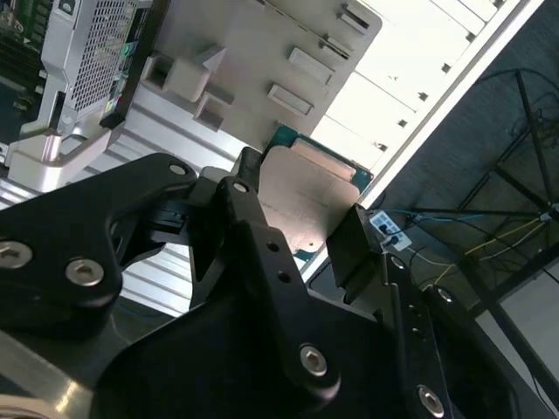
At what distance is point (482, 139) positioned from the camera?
4.301ft

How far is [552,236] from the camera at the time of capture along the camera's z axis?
5.067 feet

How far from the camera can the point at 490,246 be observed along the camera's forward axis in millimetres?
1553

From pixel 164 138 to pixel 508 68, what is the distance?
4.131ft

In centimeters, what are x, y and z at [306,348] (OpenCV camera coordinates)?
(0.5, 2.6, 6.3)

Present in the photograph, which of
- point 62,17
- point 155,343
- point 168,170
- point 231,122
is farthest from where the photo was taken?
point 231,122

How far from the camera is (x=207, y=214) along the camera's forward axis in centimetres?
10.5

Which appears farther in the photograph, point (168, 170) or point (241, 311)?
point (168, 170)

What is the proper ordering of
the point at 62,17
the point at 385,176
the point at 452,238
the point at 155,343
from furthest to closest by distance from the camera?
the point at 452,238 → the point at 385,176 → the point at 62,17 → the point at 155,343

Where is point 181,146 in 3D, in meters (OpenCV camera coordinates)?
(-0.132, -0.084, 0.470)

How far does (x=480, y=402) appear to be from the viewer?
86 millimetres

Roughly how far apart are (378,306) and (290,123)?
374mm

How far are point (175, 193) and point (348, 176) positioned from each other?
71mm

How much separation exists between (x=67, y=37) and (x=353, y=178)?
0.792 ft

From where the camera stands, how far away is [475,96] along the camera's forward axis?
123.4 cm

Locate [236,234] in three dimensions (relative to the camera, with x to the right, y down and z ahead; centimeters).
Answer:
(-1.1, 0.7, 8.9)

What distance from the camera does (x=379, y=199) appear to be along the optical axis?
4.738 feet

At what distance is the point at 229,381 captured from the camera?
60 mm

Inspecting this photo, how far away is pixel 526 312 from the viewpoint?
1.21 metres

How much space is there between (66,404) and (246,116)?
41.7 cm

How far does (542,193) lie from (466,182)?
0.31 metres

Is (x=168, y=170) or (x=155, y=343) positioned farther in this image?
(x=168, y=170)

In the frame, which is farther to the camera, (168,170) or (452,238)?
(452,238)
